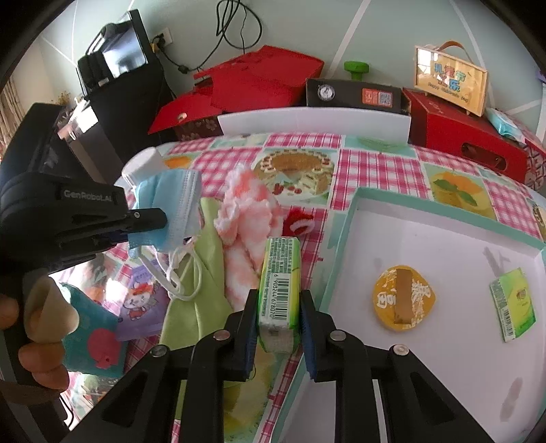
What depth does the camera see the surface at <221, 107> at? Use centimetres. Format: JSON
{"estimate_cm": 39.7}
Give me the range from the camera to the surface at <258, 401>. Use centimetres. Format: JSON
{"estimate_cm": 12.0}
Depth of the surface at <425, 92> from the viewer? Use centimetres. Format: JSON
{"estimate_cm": 34.0}
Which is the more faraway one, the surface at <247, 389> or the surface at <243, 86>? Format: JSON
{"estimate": "surface at <243, 86>"}
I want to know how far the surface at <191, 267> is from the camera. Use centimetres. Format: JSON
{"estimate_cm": 15.7}
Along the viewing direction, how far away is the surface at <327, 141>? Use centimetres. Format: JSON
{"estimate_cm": 29.4}
